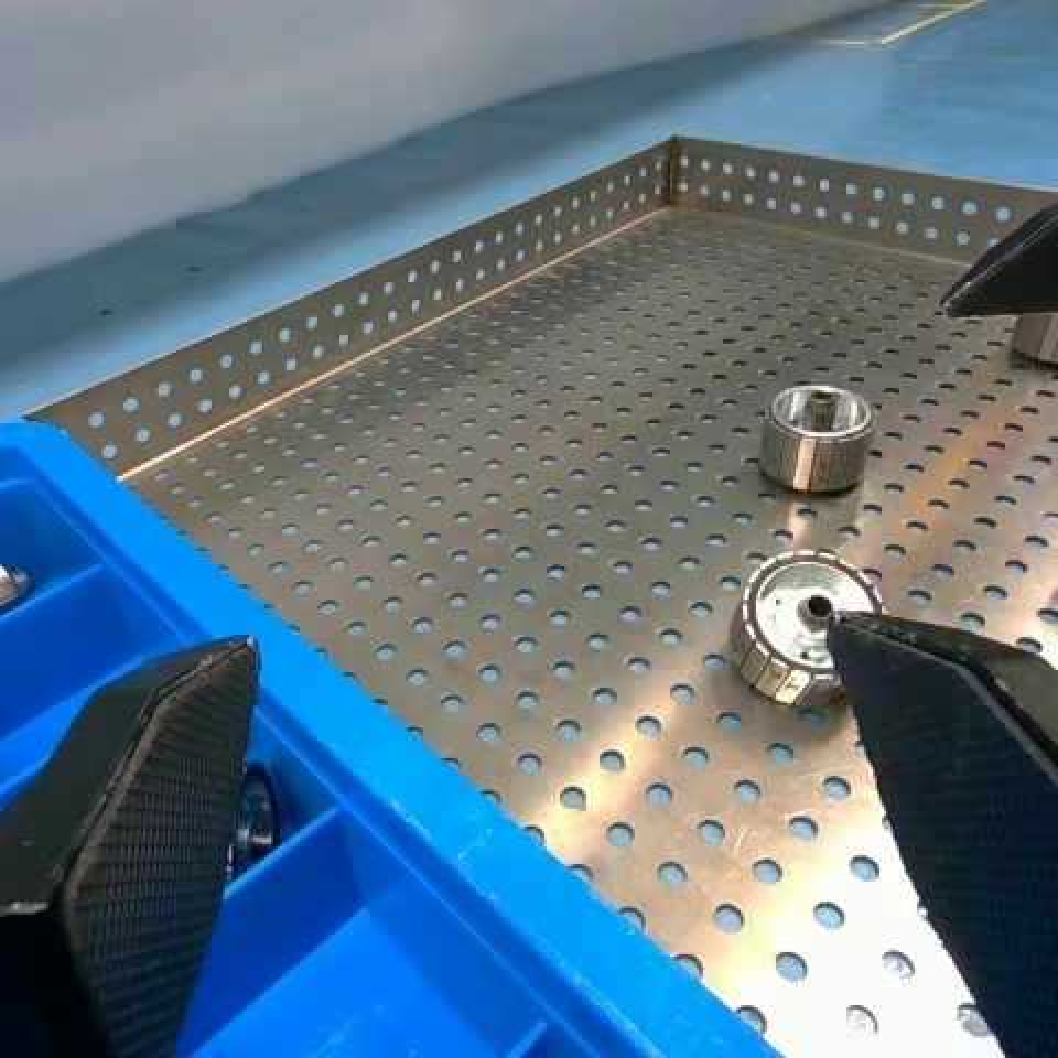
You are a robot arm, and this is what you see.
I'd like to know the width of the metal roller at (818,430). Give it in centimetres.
3.5 centimetres.

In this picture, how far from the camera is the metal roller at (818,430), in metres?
0.301 metres.

